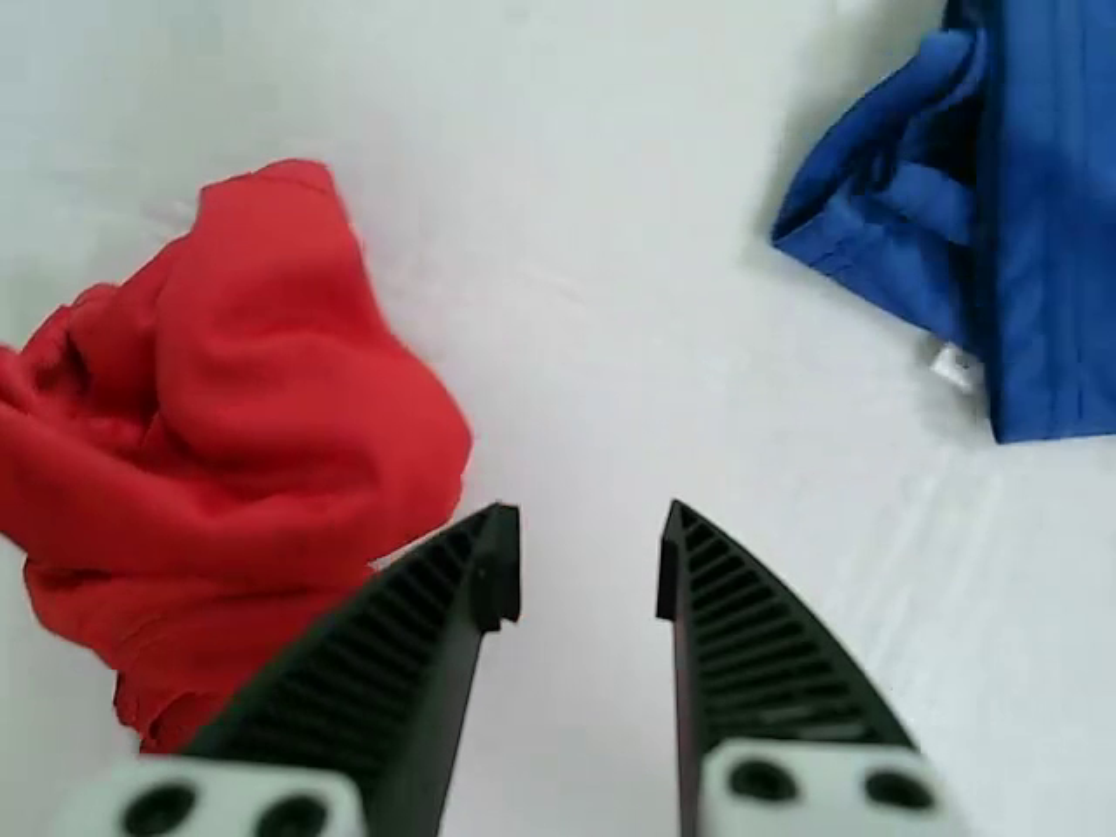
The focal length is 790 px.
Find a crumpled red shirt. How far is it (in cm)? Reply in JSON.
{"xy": [210, 438], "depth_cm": 21.3}
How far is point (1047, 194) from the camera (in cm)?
21.4
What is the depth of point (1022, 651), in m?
0.233
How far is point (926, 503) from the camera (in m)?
0.235
